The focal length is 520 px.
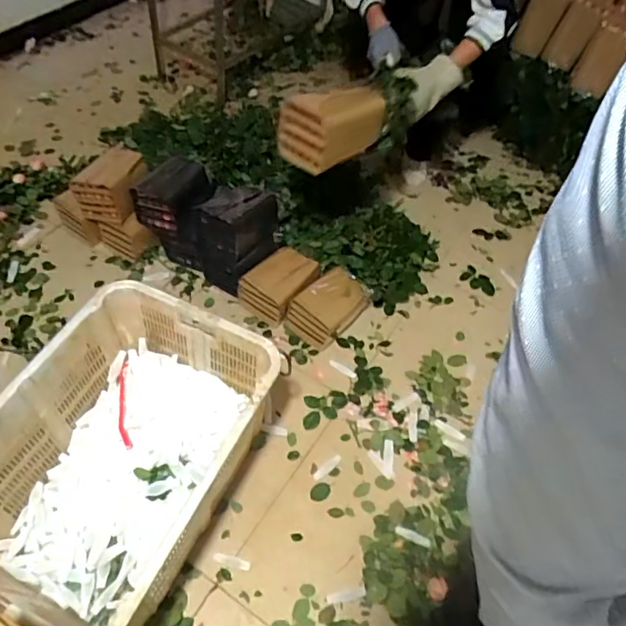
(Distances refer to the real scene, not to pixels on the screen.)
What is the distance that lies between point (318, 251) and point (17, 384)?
1007 millimetres

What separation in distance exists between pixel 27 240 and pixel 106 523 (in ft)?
3.758

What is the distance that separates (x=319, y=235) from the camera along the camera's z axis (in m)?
1.808

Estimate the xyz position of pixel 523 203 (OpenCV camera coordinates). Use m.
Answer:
(0.866, -0.451, 2.240)

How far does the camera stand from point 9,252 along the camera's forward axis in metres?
1.787

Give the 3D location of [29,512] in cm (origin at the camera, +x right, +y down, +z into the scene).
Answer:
(-67.4, 47.3, 118.6)

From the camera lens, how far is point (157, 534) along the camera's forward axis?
1136mm

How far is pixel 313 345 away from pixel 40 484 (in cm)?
84.2

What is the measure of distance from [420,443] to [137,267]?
3.621 ft

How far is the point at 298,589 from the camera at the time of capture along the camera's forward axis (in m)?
1.186

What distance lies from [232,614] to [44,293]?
115.6cm

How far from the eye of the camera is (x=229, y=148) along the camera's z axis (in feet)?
6.035

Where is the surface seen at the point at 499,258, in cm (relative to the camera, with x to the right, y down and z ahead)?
(67.5, -19.8, 196.9)

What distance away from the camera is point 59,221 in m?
1.873

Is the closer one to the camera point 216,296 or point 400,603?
point 400,603

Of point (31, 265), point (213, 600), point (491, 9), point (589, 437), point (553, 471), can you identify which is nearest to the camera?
point (589, 437)

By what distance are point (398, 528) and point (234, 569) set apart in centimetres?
41.1

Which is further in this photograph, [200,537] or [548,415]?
[200,537]

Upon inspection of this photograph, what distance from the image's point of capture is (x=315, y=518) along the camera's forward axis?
1.299m

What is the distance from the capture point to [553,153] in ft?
7.585

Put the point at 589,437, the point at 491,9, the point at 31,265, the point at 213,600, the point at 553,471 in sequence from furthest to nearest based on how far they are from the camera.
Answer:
the point at 31,265
the point at 491,9
the point at 213,600
the point at 553,471
the point at 589,437

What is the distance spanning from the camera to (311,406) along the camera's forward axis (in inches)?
58.97

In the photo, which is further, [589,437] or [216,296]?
[216,296]
